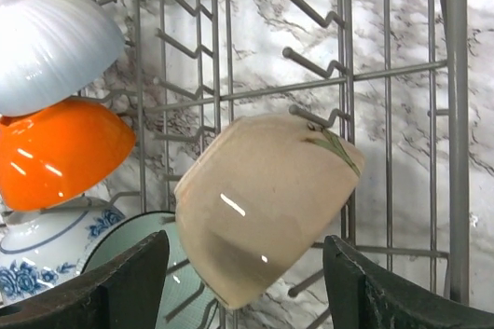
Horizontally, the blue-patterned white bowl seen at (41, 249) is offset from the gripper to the left.
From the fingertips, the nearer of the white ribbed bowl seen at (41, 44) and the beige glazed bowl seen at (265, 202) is the beige glazed bowl.
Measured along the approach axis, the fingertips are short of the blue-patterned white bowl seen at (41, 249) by 6 cm.
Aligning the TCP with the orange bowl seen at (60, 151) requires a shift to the left.
